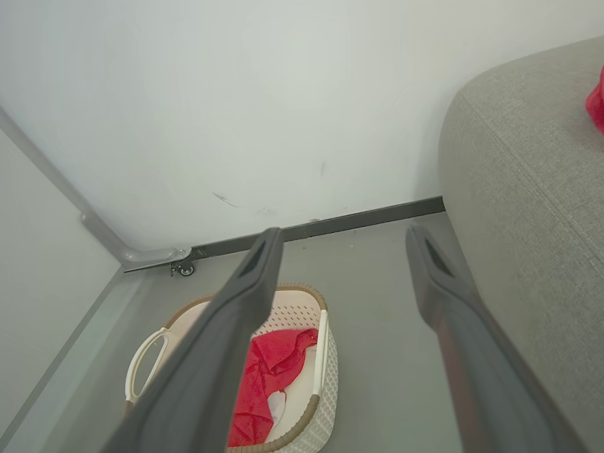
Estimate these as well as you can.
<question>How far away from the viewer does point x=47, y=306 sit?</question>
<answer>The depth is 67.0 centimeters.</answer>
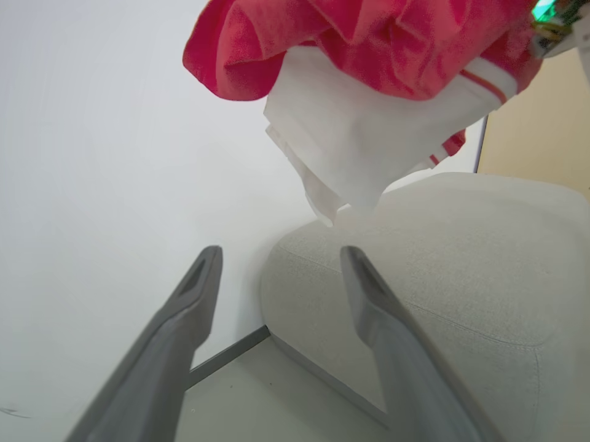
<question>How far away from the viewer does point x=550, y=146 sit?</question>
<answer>The depth is 151.0 centimeters.</answer>
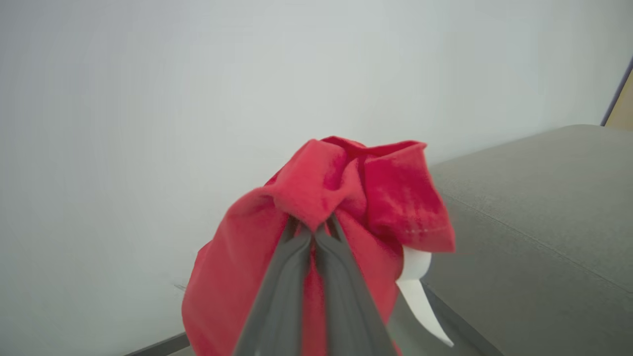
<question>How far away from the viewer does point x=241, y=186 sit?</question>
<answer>The depth is 44.6 centimeters.</answer>
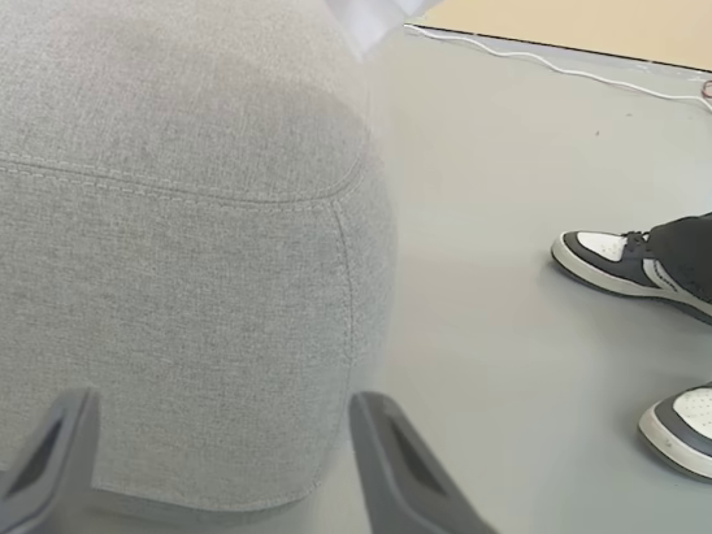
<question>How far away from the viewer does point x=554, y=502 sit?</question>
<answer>The depth is 61.6 centimeters.</answer>
